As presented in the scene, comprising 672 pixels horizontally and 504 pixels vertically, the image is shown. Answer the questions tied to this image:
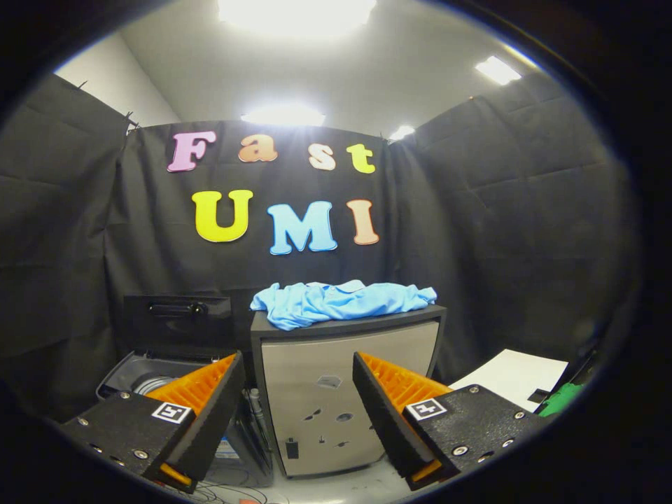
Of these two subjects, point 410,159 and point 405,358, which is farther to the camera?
point 410,159

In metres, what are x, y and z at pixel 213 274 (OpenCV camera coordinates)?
(-0.590, 0.125, 0.997)

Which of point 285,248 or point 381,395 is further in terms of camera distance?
point 285,248

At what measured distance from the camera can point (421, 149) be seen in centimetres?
131.5

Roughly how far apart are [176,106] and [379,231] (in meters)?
2.689

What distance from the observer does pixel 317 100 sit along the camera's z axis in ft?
6.900

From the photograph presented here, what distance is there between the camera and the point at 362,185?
1.349 metres

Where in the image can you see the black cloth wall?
[57,231]

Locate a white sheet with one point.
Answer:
(512, 378)

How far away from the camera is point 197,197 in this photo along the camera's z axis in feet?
3.280

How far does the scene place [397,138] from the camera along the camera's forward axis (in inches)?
63.01

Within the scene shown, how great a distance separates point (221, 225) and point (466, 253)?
1.244 m

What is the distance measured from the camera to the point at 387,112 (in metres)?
2.325

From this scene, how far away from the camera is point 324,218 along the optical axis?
48.29 inches

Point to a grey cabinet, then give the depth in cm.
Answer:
[348,392], 40.1 cm

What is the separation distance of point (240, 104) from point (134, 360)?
2887 millimetres

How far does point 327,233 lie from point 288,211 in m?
0.250

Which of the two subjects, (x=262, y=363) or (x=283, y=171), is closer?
(x=262, y=363)

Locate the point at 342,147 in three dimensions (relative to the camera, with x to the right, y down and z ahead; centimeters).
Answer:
(6.8, -79.3, 137.7)

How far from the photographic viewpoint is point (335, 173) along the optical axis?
131.3 cm
